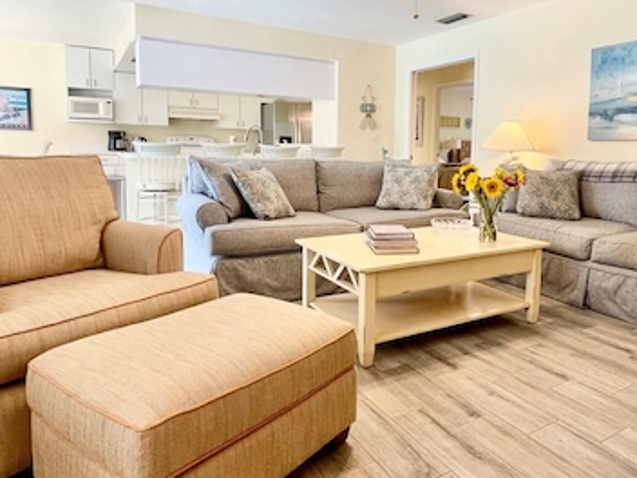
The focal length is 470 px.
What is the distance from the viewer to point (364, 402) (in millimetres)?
1862

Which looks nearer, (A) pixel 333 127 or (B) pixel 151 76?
(B) pixel 151 76

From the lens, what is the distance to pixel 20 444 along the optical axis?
1.45m

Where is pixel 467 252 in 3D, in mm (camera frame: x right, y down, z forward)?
(744, 59, 2214)

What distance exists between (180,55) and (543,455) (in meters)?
4.86

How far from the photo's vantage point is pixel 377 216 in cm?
339

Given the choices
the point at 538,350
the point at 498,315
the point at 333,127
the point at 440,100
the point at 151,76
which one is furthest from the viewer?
the point at 440,100

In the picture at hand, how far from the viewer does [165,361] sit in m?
1.22

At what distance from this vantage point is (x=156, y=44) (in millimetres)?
4828

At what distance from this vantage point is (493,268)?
7.62 ft

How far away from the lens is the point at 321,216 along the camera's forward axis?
3.38 metres

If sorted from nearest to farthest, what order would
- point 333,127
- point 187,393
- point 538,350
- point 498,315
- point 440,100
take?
point 187,393
point 538,350
point 498,315
point 333,127
point 440,100

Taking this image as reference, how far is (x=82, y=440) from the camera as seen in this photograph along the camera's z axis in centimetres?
115

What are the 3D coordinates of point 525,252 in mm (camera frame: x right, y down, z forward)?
(1133, 67, 2403)

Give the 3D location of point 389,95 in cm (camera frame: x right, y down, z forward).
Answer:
(98, -194, 598)

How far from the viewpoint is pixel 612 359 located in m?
2.09

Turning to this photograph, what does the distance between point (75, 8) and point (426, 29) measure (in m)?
3.67

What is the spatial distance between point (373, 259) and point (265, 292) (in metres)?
1.08

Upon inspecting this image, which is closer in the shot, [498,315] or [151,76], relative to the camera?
[498,315]

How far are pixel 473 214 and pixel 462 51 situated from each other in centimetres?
281

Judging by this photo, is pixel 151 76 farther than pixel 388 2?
Yes

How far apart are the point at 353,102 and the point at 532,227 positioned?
3.37 m

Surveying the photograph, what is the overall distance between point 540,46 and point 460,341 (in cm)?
308
